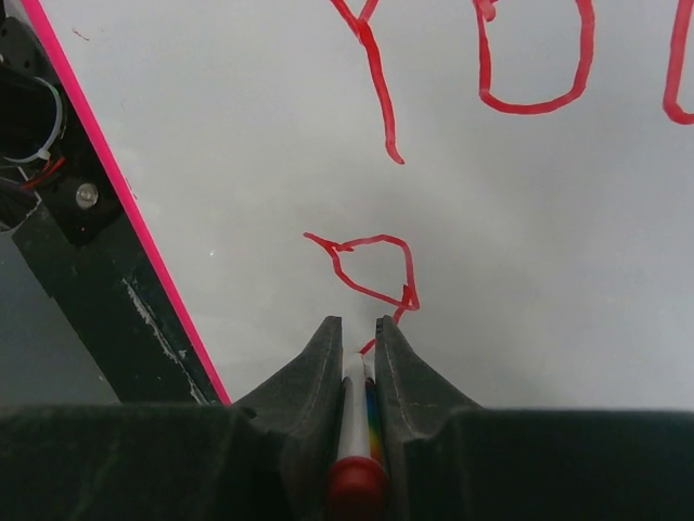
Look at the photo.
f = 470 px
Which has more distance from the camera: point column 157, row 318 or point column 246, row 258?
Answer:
point column 157, row 318
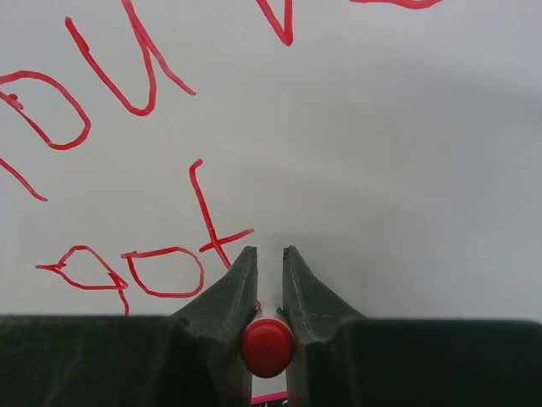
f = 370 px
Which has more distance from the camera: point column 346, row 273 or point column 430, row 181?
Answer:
point column 346, row 273
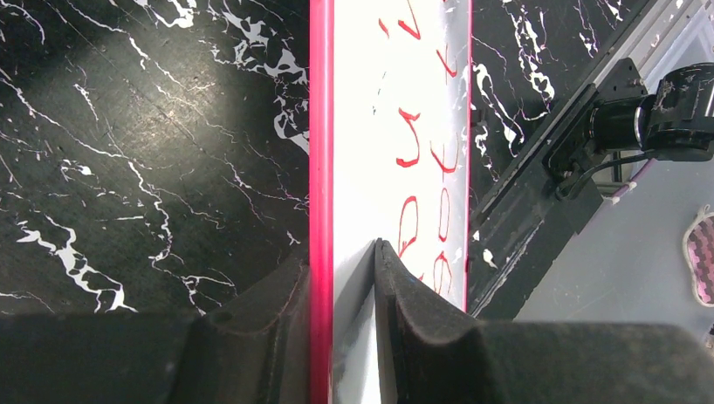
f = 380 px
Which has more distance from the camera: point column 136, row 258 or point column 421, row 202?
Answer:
point column 136, row 258
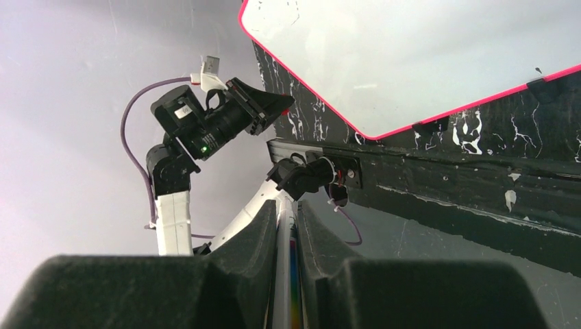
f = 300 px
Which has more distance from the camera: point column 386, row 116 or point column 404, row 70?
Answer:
point column 386, row 116
